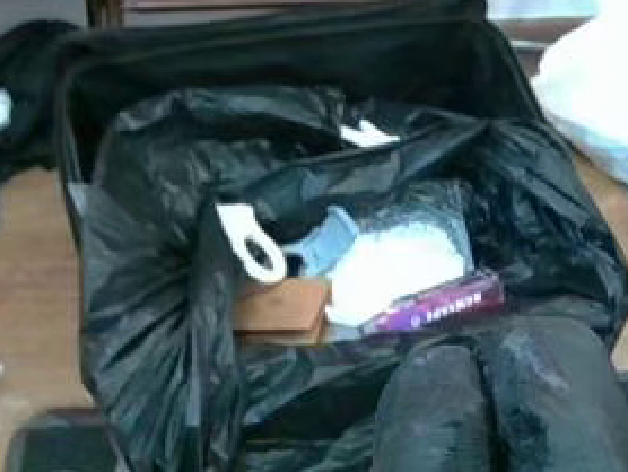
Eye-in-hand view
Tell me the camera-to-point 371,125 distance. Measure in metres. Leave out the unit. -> 1.000
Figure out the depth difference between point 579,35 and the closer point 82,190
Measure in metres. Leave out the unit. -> 0.392
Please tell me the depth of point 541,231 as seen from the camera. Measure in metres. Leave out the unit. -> 0.893
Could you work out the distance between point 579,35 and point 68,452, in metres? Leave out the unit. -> 0.814
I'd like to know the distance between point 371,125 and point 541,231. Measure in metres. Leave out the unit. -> 0.227
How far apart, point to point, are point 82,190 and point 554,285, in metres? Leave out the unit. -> 0.439
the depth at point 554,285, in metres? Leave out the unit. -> 0.865
